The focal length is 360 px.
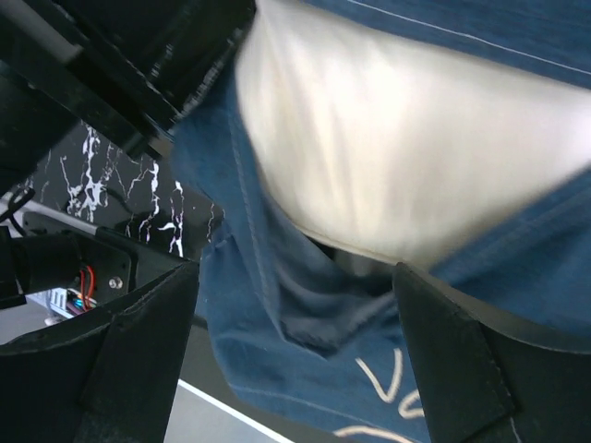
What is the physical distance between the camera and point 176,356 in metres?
0.125

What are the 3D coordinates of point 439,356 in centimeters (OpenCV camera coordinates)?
(4.1, 3.8, 10.5)

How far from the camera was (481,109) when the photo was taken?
6.36 inches

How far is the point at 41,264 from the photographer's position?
0.364 meters

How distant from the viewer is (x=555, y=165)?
6.29 inches

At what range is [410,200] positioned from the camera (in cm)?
18.3

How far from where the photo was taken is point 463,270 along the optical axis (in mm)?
180

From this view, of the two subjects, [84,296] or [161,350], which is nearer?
[161,350]

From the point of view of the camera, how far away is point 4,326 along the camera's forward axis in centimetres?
50.9

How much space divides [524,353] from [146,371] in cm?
9.3

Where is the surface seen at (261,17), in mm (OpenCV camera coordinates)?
(-18, -100, 173)

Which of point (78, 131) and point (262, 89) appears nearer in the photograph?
point (262, 89)

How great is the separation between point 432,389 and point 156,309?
0.087 m

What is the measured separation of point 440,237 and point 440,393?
9.7 centimetres

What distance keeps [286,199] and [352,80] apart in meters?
0.070

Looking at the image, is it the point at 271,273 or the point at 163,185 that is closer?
the point at 271,273

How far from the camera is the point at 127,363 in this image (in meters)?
0.090

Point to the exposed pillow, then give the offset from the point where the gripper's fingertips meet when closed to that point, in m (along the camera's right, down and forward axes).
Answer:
(416,157), offset (0.058, -0.052, 0.025)
